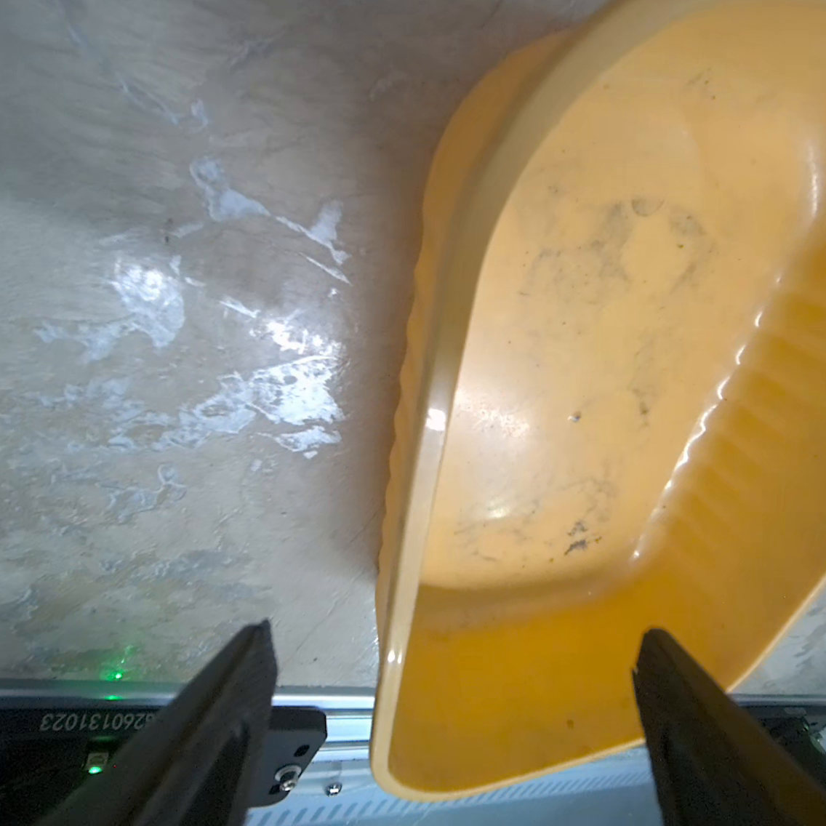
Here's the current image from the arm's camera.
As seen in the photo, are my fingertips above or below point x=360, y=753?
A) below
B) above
B
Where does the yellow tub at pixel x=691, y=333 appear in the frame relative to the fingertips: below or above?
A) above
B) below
A
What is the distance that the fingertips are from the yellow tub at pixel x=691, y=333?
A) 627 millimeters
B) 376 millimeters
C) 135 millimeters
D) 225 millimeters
C
